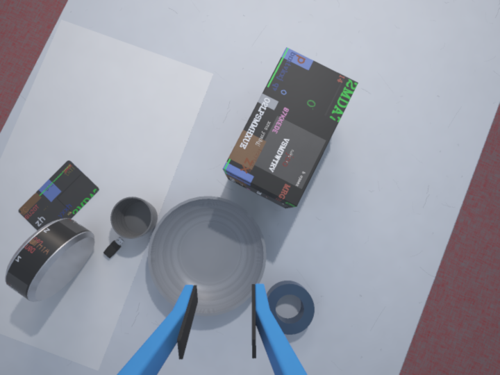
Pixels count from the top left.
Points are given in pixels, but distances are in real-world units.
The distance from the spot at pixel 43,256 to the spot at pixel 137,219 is 10 centimetres.
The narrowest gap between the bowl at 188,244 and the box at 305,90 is 2 centimetres.
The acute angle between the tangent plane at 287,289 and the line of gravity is 90°.
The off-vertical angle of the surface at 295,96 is 90°.
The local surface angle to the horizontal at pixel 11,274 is 23°.
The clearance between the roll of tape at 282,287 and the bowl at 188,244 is 2 centimetres.
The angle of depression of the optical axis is 85°.
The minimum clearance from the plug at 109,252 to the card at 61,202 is 6 centimetres.
